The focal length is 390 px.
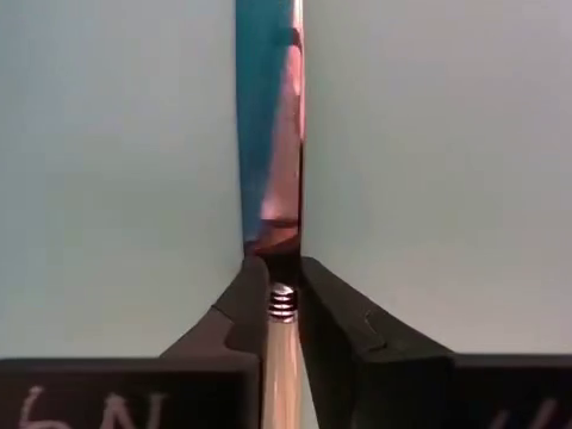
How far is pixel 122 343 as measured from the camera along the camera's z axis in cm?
12.5

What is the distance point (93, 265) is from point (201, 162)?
4.8 cm

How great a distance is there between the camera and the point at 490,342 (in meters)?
0.120

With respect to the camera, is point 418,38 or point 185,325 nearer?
point 418,38

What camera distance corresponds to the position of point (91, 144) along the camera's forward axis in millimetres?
106

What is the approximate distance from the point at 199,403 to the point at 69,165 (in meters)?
0.096

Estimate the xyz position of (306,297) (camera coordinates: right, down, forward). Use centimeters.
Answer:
(0.5, 1.9, 9.0)

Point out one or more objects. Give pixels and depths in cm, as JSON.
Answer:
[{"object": "slim utensil", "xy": [277, 243], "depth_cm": 10.5}]

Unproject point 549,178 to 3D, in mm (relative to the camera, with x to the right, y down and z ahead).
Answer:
(68, -9, 106)

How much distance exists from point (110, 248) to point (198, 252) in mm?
28

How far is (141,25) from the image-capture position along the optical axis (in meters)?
0.097

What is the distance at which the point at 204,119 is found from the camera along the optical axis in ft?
0.340

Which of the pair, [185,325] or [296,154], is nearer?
[296,154]

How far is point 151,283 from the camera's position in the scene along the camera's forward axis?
0.118 meters

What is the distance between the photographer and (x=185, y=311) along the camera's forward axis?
12.1 cm

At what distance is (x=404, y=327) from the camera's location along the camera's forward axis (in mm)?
71

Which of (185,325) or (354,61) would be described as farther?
(185,325)

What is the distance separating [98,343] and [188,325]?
33 mm
